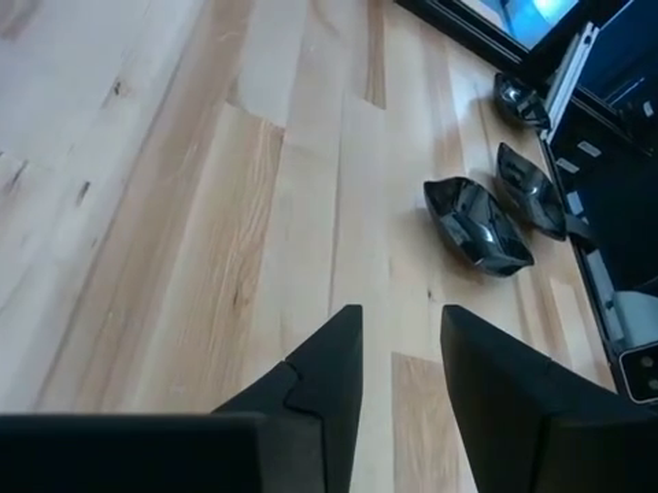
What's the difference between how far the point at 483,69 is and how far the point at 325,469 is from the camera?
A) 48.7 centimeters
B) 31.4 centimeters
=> A)
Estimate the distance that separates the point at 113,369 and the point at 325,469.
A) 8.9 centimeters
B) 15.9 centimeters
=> B)
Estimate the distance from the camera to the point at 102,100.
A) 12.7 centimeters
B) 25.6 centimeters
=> B)
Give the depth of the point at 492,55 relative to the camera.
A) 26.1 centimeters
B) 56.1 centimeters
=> B)
